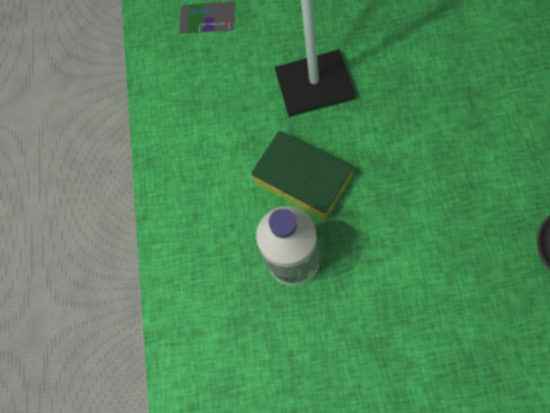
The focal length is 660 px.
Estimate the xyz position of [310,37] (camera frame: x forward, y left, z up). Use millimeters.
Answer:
(817, -44, 213)

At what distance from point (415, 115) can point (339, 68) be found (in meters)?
0.127

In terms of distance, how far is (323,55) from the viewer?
94.0 centimetres

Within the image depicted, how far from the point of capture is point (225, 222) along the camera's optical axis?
0.885m

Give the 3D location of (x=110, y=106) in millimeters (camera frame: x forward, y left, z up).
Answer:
(1889, 479, 288)

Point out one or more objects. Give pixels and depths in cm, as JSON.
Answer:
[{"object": "card", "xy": [207, 17], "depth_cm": 100.1}, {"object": "bottle", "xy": [288, 245], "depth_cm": 73.1}]

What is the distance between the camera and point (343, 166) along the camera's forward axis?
86.1cm

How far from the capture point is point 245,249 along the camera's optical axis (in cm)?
86.9

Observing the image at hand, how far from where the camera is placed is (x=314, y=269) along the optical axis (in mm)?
827

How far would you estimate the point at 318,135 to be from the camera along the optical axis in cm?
91.4

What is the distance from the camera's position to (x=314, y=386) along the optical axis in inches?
31.60

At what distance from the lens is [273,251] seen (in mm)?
740
